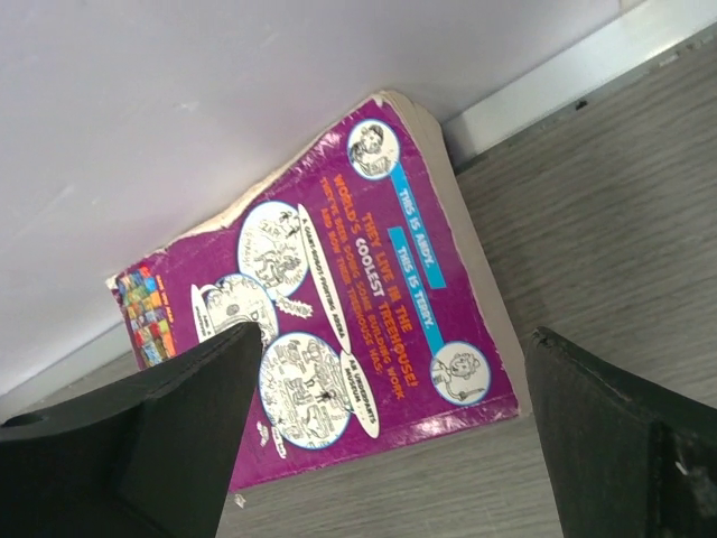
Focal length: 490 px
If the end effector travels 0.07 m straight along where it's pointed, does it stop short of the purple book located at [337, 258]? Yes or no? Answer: no
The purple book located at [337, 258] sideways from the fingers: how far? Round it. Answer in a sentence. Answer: Compared with the fingertips, the purple book located at [337, 258] sits off to the side by 0.02 m to the left.
